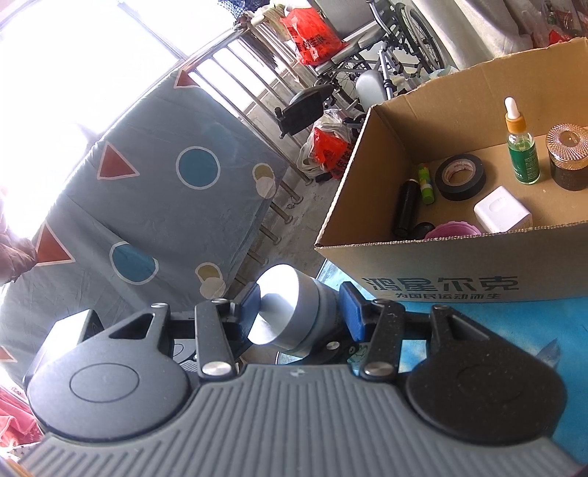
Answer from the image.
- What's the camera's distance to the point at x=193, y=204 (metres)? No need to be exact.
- 1.22 m
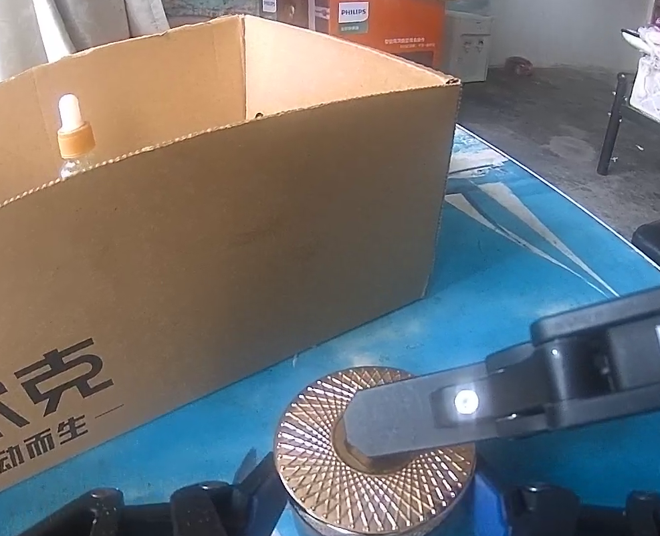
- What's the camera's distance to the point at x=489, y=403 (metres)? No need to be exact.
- 0.09 m
